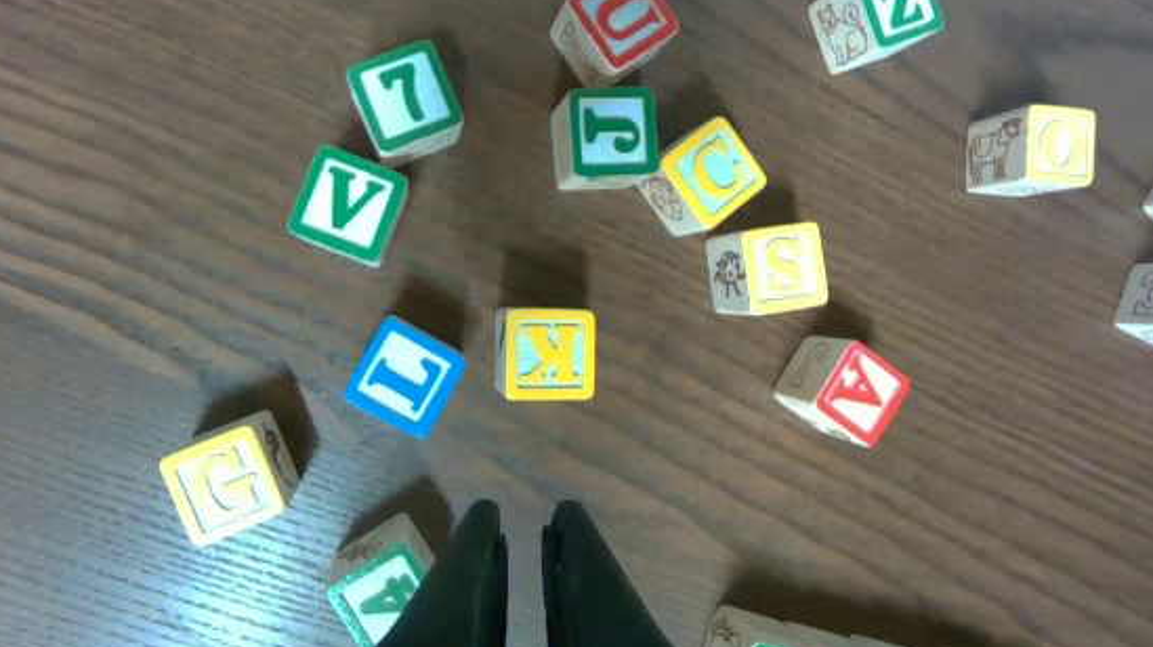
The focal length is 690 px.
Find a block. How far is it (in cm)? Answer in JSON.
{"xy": [614, 26], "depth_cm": 23.0}
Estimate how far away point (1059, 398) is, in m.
0.29
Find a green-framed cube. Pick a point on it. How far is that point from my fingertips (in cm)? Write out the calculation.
Where the fingertips would meet: pixel (512, 540), depth ~ 9.5 cm
Green-framed cube: pixel (353, 194), depth ~ 21.6 cm
Ahead = object depth - fingertip depth = 21.6 - 9.5 = 12.1 cm
Right of the fingertips ~ -5.2 cm
Down from the fingertips ~ -6.7 cm
Distance = sqrt(ahead**2 + right**2 + down**2) = sqrt(12.1**2 + (-5.2)**2 + (-6.7)**2) = 14.8 cm
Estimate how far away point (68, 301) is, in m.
0.23
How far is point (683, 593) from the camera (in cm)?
26.6
